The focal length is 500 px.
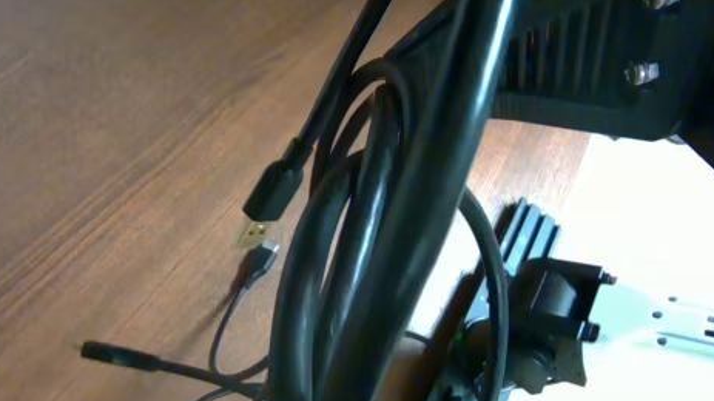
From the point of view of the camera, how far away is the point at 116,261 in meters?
0.424

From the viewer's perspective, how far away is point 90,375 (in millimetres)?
377

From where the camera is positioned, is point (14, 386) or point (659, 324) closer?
point (659, 324)

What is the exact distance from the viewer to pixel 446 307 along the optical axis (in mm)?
516

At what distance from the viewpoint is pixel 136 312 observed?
41.1cm

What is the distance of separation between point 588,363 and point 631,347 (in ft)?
0.108

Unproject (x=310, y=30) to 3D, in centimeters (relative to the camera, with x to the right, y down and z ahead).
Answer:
(-5.9, -21.0, 62.7)

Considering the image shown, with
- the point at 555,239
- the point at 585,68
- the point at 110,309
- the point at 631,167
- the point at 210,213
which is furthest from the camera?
the point at 631,167

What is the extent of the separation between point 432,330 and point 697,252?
1.948 m

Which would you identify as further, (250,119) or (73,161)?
(250,119)

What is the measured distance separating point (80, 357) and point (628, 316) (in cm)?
40.4

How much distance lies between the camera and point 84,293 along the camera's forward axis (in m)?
0.402

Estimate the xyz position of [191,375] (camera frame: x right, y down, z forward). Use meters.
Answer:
(-0.139, 0.147, 0.404)

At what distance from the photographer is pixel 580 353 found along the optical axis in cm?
34.6

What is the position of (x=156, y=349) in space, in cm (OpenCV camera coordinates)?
(-16.8, 12.5, 40.3)

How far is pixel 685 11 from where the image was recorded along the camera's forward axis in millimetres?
122

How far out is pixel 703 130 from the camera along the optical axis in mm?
139

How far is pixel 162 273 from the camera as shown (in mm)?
433

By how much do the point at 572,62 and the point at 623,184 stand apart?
2.115 m

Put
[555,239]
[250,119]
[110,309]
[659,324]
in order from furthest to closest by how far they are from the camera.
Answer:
1. [555,239]
2. [250,119]
3. [110,309]
4. [659,324]

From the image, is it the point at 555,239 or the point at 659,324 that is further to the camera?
the point at 555,239

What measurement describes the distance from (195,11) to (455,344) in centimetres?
46.5

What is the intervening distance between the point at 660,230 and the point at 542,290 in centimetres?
191.3
